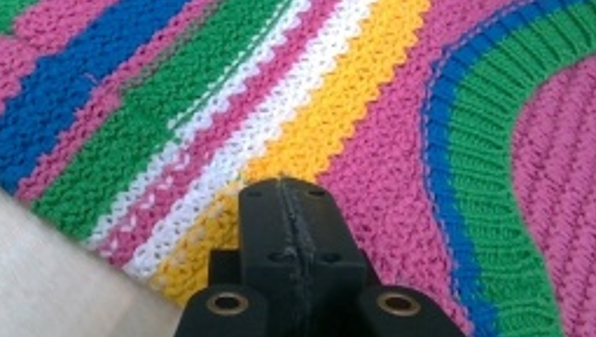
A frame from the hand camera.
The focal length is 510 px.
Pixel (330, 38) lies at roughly 5 inches from the camera.
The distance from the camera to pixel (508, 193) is 5 inches.
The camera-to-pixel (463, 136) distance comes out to 5 inches.
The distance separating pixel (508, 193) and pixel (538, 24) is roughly 2 inches.
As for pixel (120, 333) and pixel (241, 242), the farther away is pixel (120, 333).
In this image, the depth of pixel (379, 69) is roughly 5 inches.
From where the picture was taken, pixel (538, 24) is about 6 inches away.
